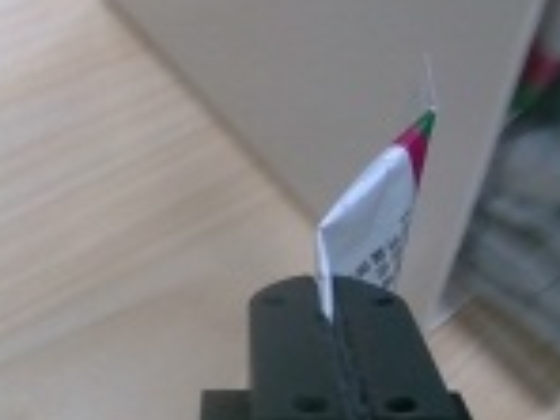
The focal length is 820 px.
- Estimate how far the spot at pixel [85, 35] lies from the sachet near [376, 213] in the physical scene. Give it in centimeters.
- 11.7 cm.
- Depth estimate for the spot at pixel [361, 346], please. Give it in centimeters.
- 9.3 cm.
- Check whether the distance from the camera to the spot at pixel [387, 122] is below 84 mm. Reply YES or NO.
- NO.
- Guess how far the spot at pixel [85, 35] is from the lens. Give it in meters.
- 0.212 m.
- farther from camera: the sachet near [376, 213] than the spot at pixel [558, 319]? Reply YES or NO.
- NO.
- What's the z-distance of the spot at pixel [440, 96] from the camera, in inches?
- 5.9 in.
